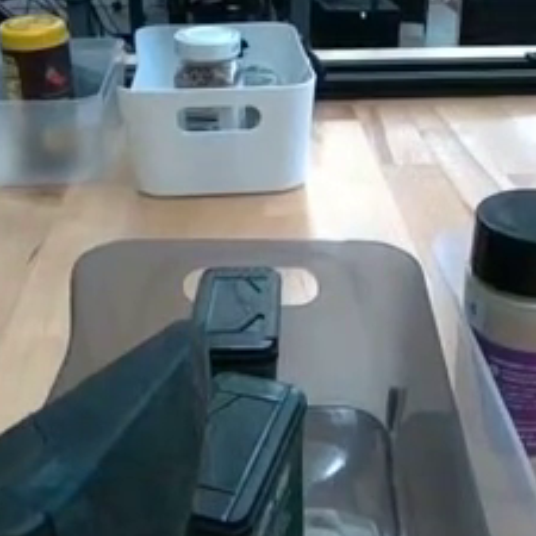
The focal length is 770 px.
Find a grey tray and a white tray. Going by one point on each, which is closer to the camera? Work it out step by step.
Grey tray: at (363, 329), depth ~ 33.3 cm
White tray: at (220, 103), depth ~ 51.9 cm
Comparison: 33.3 < 51.9
Closer to the camera: grey tray
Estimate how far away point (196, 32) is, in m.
0.528
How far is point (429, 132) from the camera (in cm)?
67.5
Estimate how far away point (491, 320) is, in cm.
27.5
